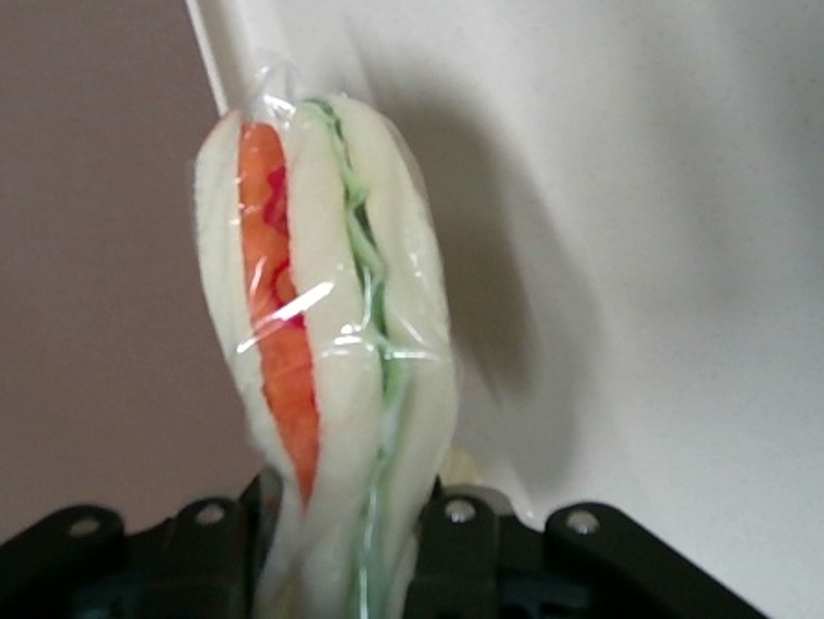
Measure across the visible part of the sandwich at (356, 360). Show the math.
Physical size ≈ 3.8 cm
Edges: (234, 377), (451, 348)
Apparent size = √((451 − 234)² + (377 − 348)²) = 219 px
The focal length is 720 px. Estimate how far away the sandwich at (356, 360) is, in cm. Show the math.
Distance = focal length × physical size ÷ apparent size = 720 × 3.8 ÷ 219 = 12.5 cm
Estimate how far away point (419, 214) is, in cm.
13.1
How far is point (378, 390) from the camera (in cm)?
11.9
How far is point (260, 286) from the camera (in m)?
0.124
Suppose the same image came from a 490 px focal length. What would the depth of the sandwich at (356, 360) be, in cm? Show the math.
Distance = focal length × physical size ÷ apparent size = 490 × 3.8 ÷ 219 = 8.5 cm
